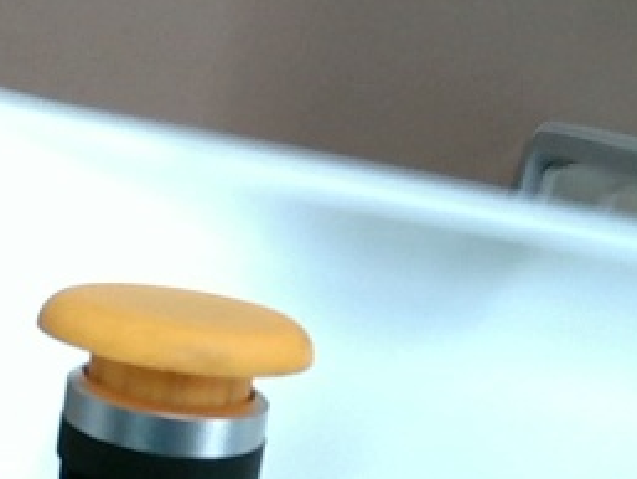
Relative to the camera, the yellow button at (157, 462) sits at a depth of 4.9 inches.
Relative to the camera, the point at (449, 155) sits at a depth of 18.1 inches.
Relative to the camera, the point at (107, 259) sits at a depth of 10.5 inches.
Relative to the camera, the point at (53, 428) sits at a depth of 10.9 inches.
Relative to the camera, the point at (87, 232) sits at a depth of 10.3 inches.
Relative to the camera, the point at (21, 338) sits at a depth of 10.4 inches.
